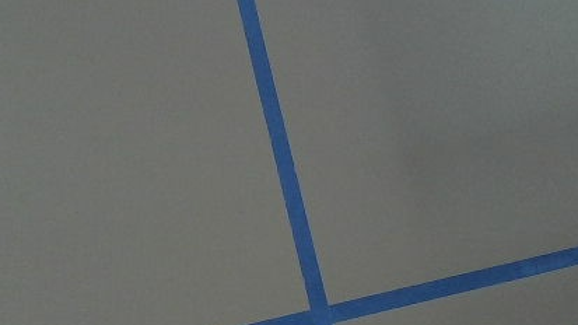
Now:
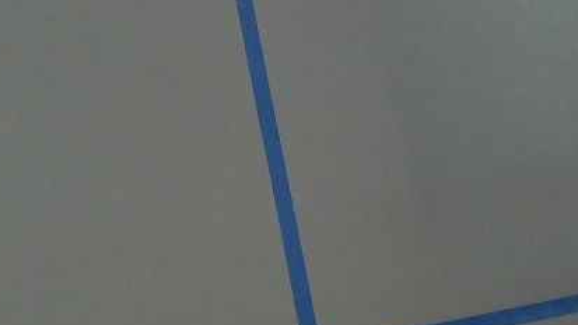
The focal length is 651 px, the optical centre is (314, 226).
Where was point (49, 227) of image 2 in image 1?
[49, 194]
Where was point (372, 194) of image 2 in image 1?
[375, 149]
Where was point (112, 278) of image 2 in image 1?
[115, 243]
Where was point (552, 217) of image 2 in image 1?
[557, 167]
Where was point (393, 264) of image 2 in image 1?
[399, 219]
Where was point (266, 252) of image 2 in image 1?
[270, 212]
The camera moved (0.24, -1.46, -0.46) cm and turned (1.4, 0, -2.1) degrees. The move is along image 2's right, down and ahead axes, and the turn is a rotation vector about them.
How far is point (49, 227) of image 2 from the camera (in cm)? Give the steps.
Match in image 1: (49, 194)
Lens distortion: small
Without the rotation = (49, 194) rotated by (-1.4, 0, 2.1) degrees = (50, 200)
Shift in y = 200 - 227 = -27 px
Pixels from centre = 200 - 226 = -26 px
Depth = (focal length · move down - pixels from centre · move ahead) / shift = (651 · (-1.46) - (-26) · (-0.46)) / (-27) = (-950.46 - 11.96) / (-27) = -962.42 / (-27) = 35.6 cm
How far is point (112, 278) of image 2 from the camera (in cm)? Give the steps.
Match in image 1: (115, 243)
Lens distortion: small
Without the rotation = (115, 243) rotated by (-1.4, 0, 2.1) degrees = (114, 252)
Shift in y = 252 - 278 = -26 px
Pixels from centre = 252 - 226 = 26 px
Depth = (focal length · move down - pixels from centre · move ahead) / shift = (651 · (-1.46) - 26 · (-0.46)) / (-26) = (-950.46 - (-11.96)) / (-26) = -938.5 / (-26) = 36.1 cm
